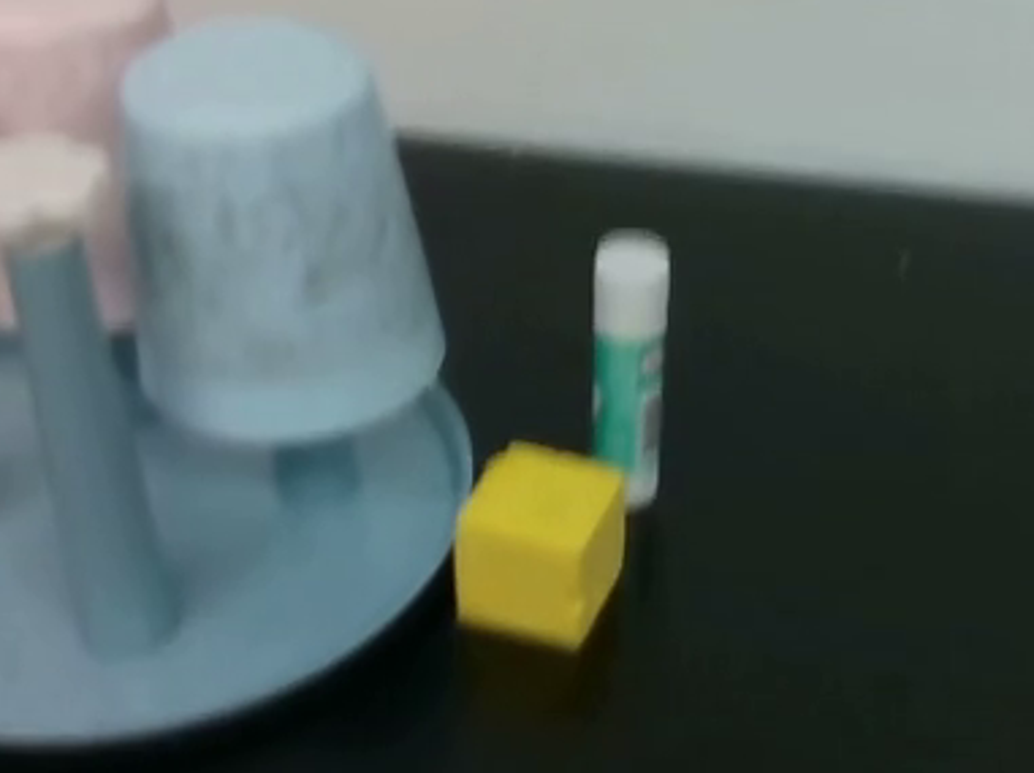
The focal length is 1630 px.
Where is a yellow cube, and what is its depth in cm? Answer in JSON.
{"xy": [544, 513], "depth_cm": 35.3}
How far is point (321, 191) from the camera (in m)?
0.32
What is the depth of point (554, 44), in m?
0.52
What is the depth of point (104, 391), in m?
0.31
